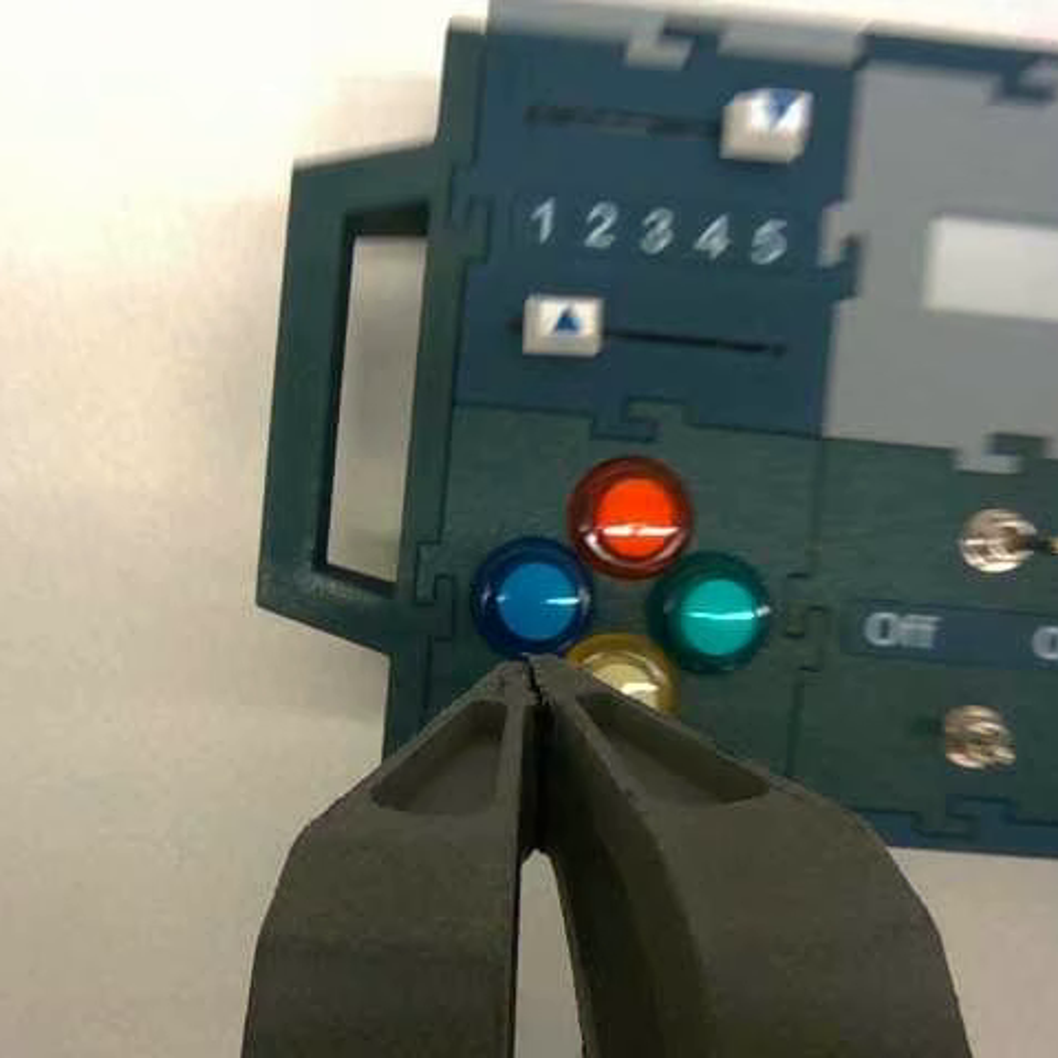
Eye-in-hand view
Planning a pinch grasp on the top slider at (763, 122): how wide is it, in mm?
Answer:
21 mm.
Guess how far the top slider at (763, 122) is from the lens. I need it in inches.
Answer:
9.3 in.
